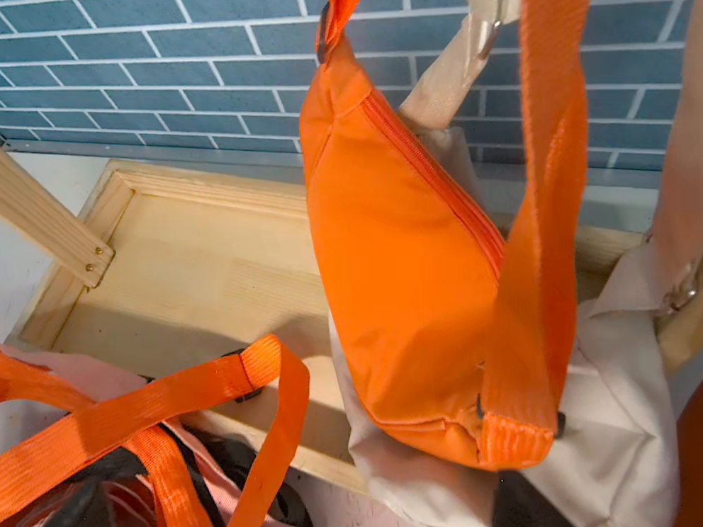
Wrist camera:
Question: Which of these is closer to the viewer: the spot at (236,16) or the spot at (312,192)?
Answer: spot at (312,192)

Question: From the camera's point of view, which is nearer: the spot at (87,429) or the spot at (153,81)?
Answer: spot at (87,429)

Question: Distance from camera: which is greater, the spot at (118,155) or the spot at (336,126)?
Answer: spot at (118,155)

Question: How far are the spot at (153,81) and the spot at (259,107) from each other, in centimeters? Just the number.
Answer: 13.4

Question: Depth reading at the spot at (259,107), in centimeters? Just the number.
Answer: 53.6

